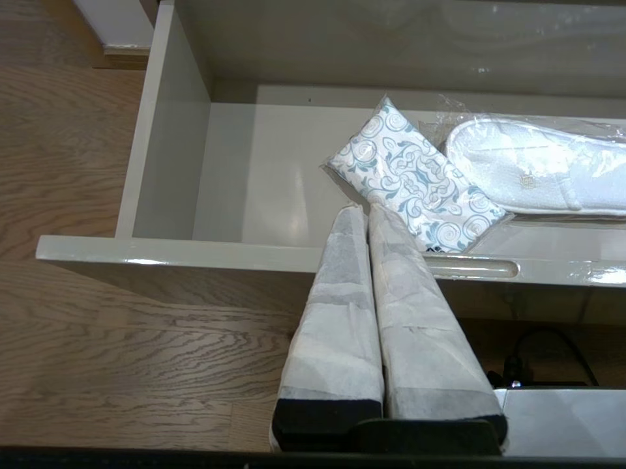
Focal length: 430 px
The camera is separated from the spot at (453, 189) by 18 in.
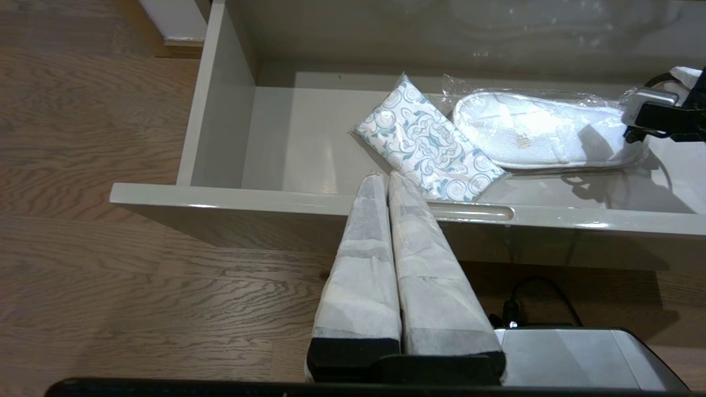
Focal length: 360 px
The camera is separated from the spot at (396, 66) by 21 in.
